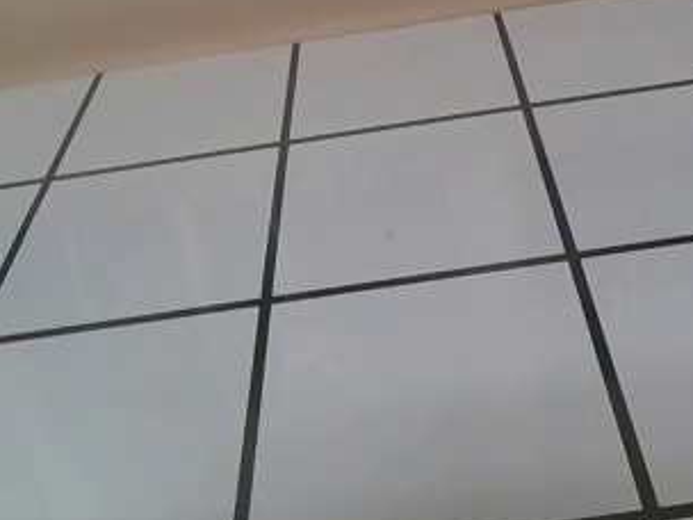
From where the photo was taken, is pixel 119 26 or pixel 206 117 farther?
pixel 119 26

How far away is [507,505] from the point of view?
0.215 meters

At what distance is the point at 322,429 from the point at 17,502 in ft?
0.273

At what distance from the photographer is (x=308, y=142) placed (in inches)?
14.64

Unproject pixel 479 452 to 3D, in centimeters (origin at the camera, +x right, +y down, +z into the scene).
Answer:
(3.5, 5.0, 22.9)

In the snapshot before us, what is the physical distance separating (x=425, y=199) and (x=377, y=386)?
9.2cm

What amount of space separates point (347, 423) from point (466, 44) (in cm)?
23.1

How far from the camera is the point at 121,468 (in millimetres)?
250

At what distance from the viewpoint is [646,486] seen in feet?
0.692

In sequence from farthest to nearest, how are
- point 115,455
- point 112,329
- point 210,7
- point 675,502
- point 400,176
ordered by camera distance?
point 210,7, point 400,176, point 112,329, point 115,455, point 675,502

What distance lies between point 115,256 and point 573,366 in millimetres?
171

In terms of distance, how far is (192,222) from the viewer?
0.340 meters

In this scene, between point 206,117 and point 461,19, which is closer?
point 206,117

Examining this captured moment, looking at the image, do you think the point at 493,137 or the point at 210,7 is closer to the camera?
the point at 493,137

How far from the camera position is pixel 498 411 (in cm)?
23.9

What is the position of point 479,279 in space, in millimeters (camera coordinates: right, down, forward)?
(43, 6, 284)

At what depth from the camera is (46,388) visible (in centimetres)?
28.2

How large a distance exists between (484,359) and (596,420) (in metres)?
0.039

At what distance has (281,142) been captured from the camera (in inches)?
14.81

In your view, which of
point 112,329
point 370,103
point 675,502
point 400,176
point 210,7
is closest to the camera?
point 675,502

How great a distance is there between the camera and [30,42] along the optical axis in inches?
19.22

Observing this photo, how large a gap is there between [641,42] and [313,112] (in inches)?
5.83

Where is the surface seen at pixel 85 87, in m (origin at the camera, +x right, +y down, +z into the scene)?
(-0.126, -0.084, 0.454)
